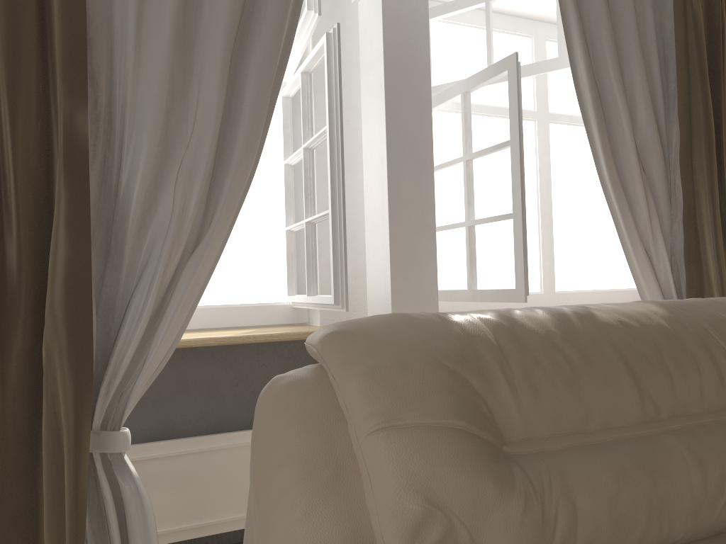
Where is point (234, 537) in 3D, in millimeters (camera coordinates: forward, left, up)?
(2366, 484, -1002)

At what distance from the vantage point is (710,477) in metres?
1.17

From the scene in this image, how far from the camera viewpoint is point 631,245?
2321mm

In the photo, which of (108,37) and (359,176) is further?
(359,176)

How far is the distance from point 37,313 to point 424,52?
1.63m

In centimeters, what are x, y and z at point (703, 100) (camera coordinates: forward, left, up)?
(233, -126, 64)

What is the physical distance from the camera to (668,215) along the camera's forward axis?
241 cm

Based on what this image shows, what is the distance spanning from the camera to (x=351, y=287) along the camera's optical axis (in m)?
2.61

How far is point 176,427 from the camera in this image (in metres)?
2.30

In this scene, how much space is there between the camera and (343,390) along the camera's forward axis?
109 cm

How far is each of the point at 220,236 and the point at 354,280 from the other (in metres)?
1.02

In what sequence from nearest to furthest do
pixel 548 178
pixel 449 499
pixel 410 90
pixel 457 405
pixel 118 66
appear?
pixel 449 499 → pixel 457 405 → pixel 118 66 → pixel 410 90 → pixel 548 178

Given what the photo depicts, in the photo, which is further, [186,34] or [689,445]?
[186,34]

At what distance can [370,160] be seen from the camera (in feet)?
7.92

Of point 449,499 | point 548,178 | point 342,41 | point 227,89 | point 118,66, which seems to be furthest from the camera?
point 548,178

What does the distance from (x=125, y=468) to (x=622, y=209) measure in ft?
6.07

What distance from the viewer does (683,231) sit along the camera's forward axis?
2.34m

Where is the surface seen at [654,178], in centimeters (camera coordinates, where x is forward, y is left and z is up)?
(238, -110, 36)

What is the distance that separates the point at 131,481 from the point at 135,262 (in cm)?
55

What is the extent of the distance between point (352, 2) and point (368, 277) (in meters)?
1.09

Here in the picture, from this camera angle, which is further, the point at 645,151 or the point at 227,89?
the point at 645,151

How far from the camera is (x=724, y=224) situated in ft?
7.77

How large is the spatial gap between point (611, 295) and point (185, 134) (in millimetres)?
2540
